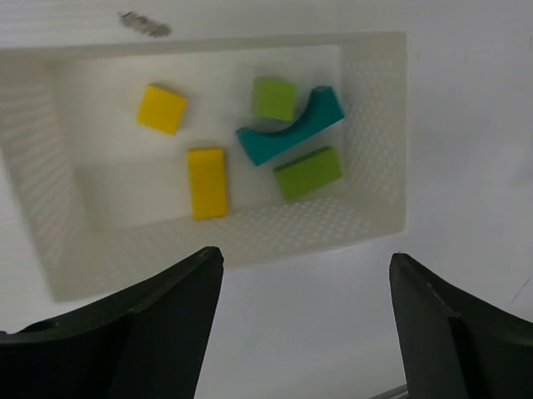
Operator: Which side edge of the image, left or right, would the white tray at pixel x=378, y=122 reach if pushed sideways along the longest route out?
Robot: Left.
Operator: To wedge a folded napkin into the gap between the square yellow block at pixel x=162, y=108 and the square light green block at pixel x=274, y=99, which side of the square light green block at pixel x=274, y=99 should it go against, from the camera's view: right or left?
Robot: Left.
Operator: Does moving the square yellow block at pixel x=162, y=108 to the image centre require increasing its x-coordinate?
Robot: Yes.
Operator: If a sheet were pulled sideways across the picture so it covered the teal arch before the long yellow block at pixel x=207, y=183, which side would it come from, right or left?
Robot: Right.
